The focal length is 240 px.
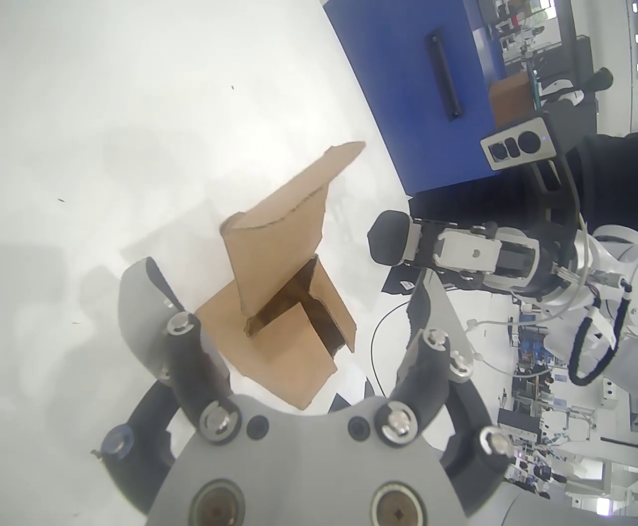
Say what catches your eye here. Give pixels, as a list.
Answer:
- small brown cardboard carton (268,348)

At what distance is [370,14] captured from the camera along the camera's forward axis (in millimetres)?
363

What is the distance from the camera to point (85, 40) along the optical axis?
14.4 cm

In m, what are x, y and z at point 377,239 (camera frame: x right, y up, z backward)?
(0.072, 0.025, -0.259)

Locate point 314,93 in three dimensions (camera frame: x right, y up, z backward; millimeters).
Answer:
(5, 217, -298)

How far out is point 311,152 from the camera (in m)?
0.294

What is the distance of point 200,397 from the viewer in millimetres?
61

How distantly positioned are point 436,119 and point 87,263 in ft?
1.729

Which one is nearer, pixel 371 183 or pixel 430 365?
pixel 430 365

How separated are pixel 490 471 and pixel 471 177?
0.546 meters

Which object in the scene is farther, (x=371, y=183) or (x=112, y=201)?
(x=371, y=183)

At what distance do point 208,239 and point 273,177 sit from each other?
0.324 ft

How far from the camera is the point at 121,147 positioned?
0.534 ft

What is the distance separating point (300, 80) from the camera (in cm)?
28.3

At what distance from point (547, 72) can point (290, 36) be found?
308.0 cm

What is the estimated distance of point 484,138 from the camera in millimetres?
205

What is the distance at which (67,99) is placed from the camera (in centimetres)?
14.0

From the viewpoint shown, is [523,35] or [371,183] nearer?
[371,183]
